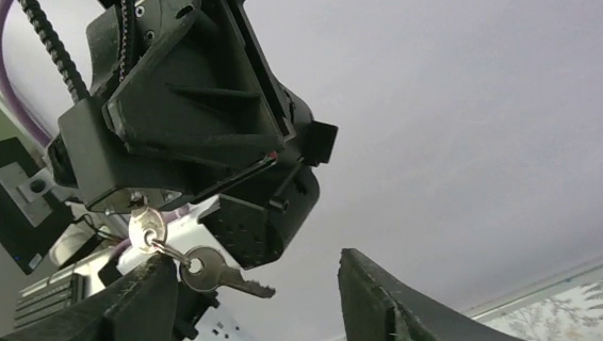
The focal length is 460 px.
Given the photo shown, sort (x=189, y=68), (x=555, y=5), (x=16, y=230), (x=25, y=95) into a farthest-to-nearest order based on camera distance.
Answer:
(x=25, y=95)
(x=16, y=230)
(x=555, y=5)
(x=189, y=68)

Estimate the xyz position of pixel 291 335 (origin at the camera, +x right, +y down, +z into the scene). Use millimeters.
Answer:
(-21, 327, 899)

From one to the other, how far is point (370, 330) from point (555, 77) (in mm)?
680

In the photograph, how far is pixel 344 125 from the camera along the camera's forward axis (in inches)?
28.51

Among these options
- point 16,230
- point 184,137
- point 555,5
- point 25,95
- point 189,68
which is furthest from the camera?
point 25,95

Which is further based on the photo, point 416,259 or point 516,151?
point 416,259

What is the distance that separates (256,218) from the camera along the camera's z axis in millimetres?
312

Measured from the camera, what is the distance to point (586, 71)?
2.193 feet

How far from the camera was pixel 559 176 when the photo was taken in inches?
28.66

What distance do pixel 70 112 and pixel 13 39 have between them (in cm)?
72.3

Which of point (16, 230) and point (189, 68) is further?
point (16, 230)

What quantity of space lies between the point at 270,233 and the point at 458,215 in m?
0.528

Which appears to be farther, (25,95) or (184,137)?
(25,95)

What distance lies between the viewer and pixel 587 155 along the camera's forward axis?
2.336 ft

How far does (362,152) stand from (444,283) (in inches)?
11.28

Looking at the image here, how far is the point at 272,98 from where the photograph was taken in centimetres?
20.7

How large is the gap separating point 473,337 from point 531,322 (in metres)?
0.703

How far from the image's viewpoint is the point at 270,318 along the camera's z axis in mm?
887

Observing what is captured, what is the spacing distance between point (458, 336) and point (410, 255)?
2.473 ft

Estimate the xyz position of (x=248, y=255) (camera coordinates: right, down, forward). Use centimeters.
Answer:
(-4.0, 6.3, 33.7)

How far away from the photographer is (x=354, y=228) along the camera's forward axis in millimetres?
792

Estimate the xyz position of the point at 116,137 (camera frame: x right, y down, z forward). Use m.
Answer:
(-0.055, -0.010, 0.134)

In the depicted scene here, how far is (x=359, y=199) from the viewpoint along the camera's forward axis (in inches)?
30.35
